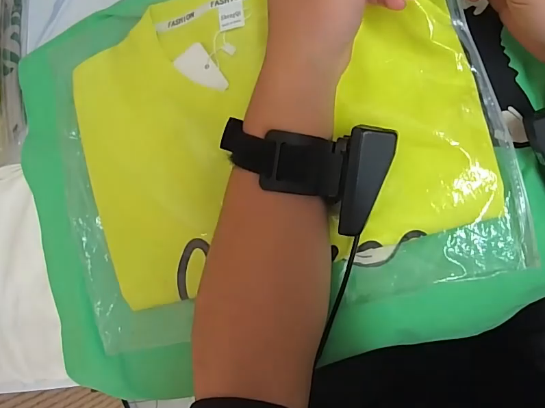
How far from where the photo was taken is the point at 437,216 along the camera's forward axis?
10.65 inches

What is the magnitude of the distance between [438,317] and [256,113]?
19.0 centimetres

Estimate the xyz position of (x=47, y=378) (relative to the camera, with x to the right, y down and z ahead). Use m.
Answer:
(-0.244, 0.176, 0.371)

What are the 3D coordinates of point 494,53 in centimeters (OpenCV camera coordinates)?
(16.2, -11.5, 27.1)

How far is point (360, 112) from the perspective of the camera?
0.292 metres

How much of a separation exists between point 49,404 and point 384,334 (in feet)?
3.261

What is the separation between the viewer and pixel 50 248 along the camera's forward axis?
37.2cm

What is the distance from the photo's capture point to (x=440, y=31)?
0.259 metres

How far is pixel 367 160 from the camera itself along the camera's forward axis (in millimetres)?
247

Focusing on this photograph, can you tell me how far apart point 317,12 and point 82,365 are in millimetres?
361

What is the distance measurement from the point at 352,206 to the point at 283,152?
2.21 inches

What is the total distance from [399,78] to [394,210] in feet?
0.309

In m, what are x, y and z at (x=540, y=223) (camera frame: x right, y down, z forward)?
(0.187, 0.014, 0.255)

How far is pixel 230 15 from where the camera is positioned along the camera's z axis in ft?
1.008

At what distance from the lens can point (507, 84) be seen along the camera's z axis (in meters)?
0.267

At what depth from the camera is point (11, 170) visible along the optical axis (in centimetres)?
37.5

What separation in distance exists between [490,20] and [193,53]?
236 mm

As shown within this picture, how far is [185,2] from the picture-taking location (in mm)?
326
